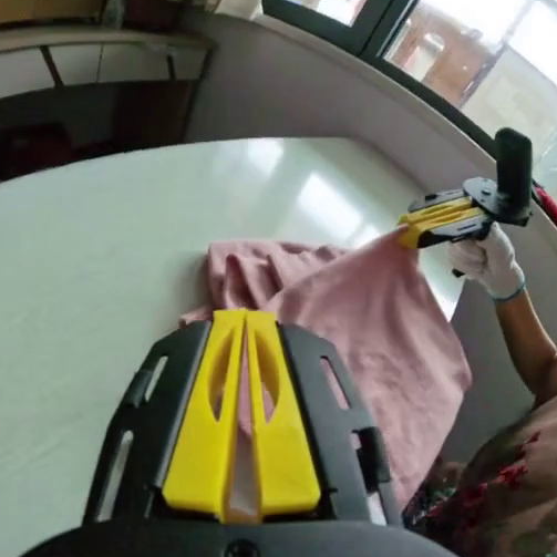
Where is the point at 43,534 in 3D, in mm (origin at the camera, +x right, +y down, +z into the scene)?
(-131, 141, 102)

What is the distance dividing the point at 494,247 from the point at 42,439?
44.6 centimetres

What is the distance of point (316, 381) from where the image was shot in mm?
86

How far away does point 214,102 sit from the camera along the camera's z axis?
1037mm

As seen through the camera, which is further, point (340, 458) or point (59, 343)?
point (59, 343)

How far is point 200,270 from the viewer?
28.0cm

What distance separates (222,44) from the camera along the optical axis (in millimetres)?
911

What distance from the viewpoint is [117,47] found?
2.264 feet

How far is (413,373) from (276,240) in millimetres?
194

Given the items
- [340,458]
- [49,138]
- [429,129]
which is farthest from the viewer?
[49,138]

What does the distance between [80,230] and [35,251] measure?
0.047 metres

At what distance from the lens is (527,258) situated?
2.293ft

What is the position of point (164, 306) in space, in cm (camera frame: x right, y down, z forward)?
(-9.2, 2.1, 24.0)

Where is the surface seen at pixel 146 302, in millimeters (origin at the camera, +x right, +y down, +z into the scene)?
(-106, 18, 235)

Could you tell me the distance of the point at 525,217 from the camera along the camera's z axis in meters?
0.278

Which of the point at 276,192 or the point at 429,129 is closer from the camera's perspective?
the point at 276,192

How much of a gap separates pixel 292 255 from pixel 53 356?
0.238 m

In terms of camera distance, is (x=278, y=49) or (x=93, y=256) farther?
(x=278, y=49)

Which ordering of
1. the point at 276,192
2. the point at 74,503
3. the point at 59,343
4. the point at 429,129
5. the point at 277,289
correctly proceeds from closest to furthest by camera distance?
1. the point at 74,503
2. the point at 59,343
3. the point at 277,289
4. the point at 276,192
5. the point at 429,129

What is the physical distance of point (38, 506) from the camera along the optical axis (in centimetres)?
11.1

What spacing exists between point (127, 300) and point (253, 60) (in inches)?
38.67

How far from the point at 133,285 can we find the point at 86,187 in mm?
145

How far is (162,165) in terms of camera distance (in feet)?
1.196
